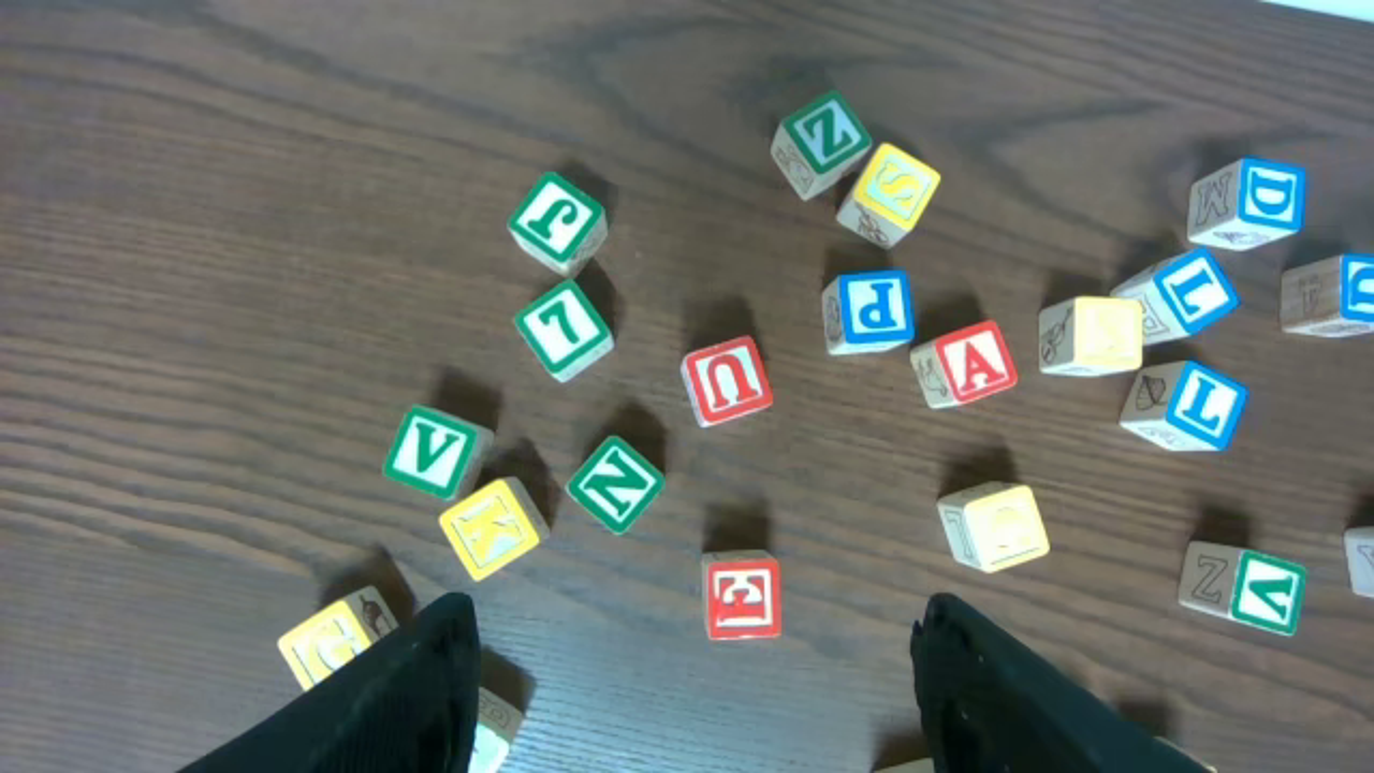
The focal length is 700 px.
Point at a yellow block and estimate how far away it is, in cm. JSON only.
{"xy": [494, 527], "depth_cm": 27.4}
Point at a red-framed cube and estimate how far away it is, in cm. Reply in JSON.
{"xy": [722, 368], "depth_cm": 28.6}
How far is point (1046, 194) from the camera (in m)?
0.333
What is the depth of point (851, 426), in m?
0.317
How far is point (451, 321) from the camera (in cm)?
31.1
